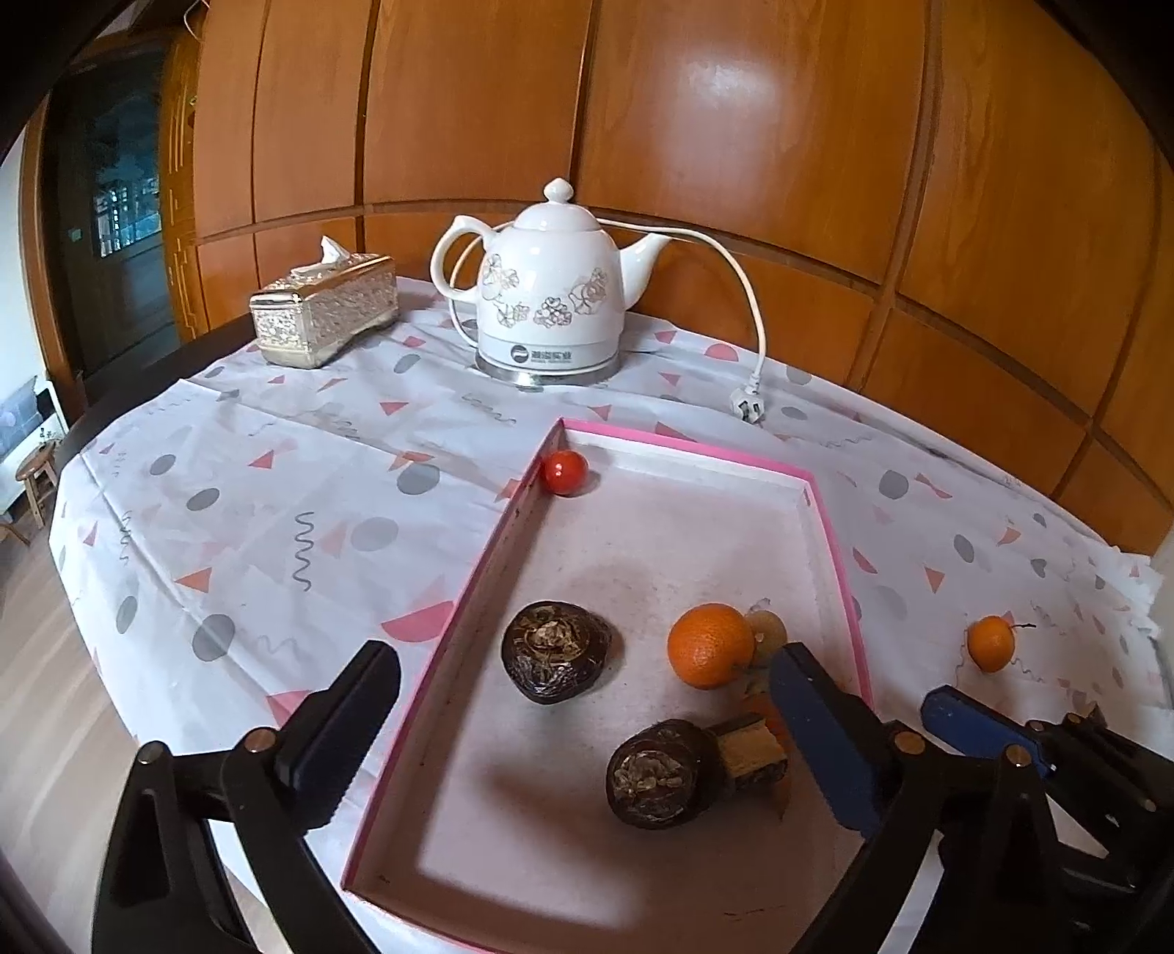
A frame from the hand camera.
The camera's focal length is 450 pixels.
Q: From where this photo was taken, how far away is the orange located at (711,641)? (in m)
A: 0.177 m.
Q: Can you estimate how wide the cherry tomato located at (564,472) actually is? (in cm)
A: 2.9 cm.
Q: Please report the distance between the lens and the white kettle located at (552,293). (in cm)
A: 36.0 cm.
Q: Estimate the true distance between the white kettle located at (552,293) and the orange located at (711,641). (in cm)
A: 31.5 cm.
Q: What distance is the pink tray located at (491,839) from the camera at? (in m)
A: 0.136 m.
